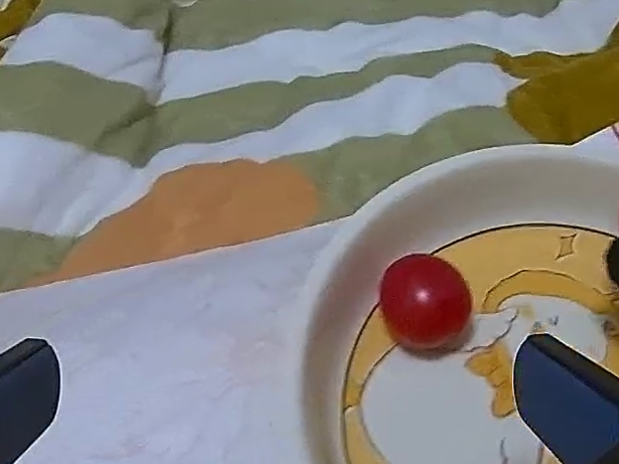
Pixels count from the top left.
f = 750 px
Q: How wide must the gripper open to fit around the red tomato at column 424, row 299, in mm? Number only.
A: 30
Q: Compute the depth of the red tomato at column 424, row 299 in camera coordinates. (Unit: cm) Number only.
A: 24.2
